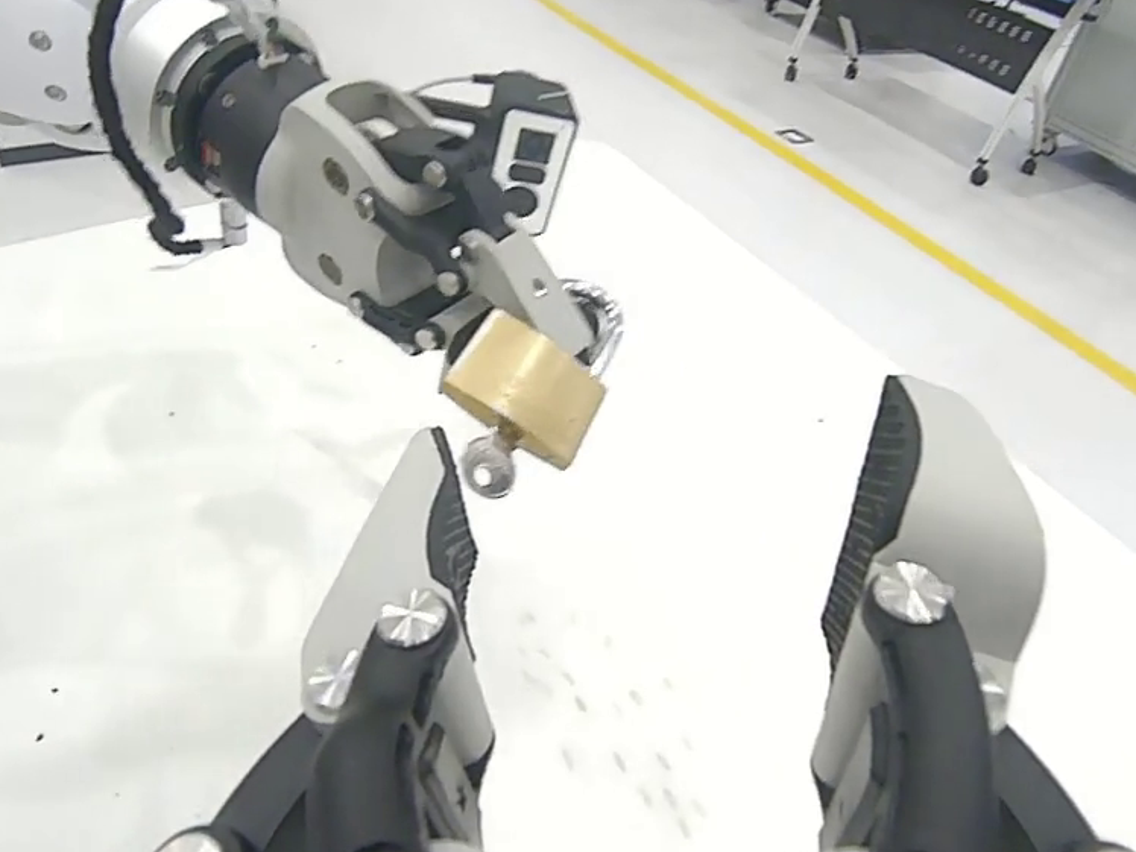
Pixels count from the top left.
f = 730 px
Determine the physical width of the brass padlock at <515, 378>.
Probably around 3.1 cm.

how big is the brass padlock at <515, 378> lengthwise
Looks like 4.5 cm.

